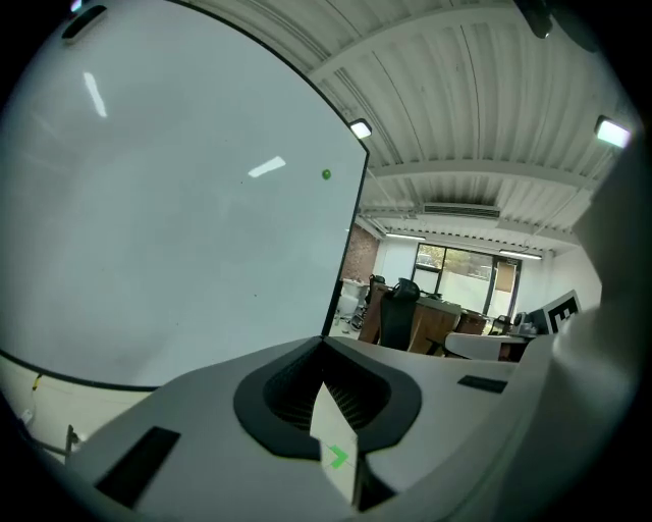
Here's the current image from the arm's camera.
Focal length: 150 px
Q1. Is it the case that the surface at (398, 317) lies farther from the camera than the surface at (322, 273)? Format: JSON
A1. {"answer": true}

Q2. Distance to the surface at (431, 290) exceeds distance to the surface at (423, 151) by how much? Give it in metres. Round it. Format: JSON
A2. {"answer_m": 2.9}

Q3. Which one is less deep in the scene, the surface at (200, 328) or the surface at (356, 262)? Format: JSON
A3. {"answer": "surface at (200, 328)"}

Q4. How far from the camera would you say the surface at (454, 168) is? Give it in metres. Round it. Format: JSON
A4. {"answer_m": 1.5}

Q5. Find the distance between the surface at (423, 151) and the surface at (431, 290). Give it in metres. Round it. Format: JSON
A5. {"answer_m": 4.5}

Q6. Straight-line distance, the surface at (322, 273) to the surface at (398, 317)? Give it in metres. Round it. Format: JSON
A6. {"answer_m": 1.0}

Q7. Please estimate how far the surface at (200, 328) lies from the surface at (356, 262). Give it in metres. Round it. Format: JSON
A7. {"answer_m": 4.5}

